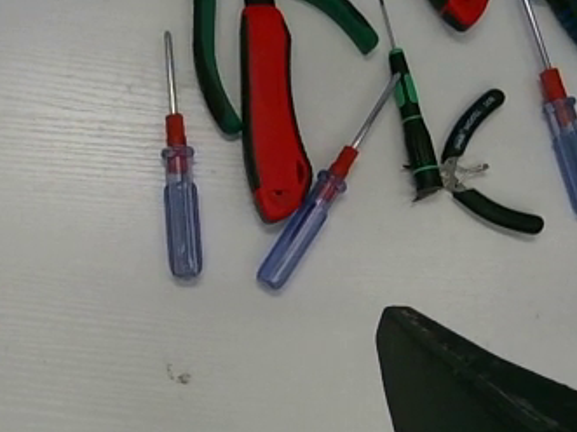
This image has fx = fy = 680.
<question>What's the camera's distance to the spot at pixel (495, 216)? Roughly is fine.</question>
<answer>Roughly 45 cm</answer>
<question>Tell me the distance between the spot at pixel (391, 46) and the spot at pixel (136, 347). Roughly is fine.</question>
<answer>Roughly 26 cm</answer>
<question>Say the depth of the spot at pixel (98, 28). Roughly is fine.</question>
<answer>Roughly 43 cm</answer>
